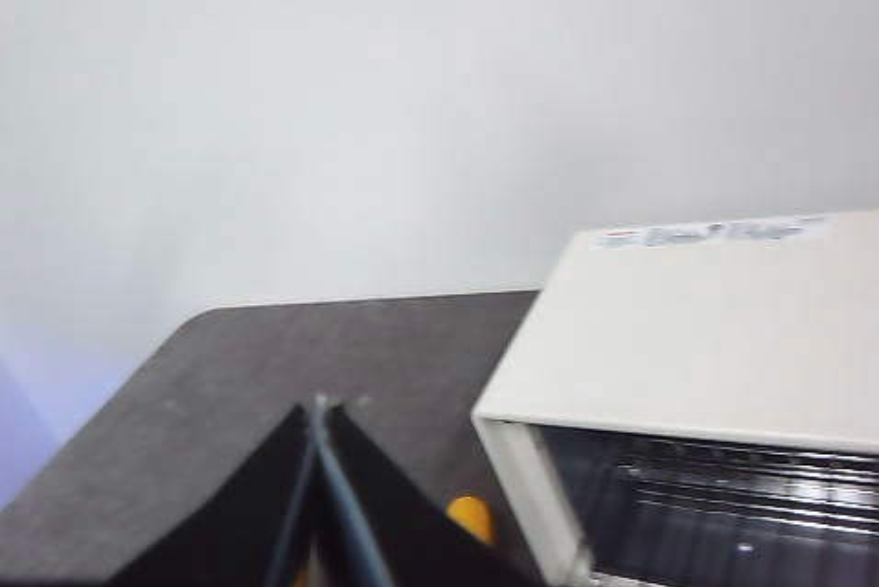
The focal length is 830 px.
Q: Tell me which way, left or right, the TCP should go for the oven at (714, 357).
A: Should be right.
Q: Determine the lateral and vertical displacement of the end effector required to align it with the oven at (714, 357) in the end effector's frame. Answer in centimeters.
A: Move 21.8 centimeters to the right and 14.5 centimeters down.
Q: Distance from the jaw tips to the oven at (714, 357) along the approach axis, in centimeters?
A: About 29.6 centimeters.
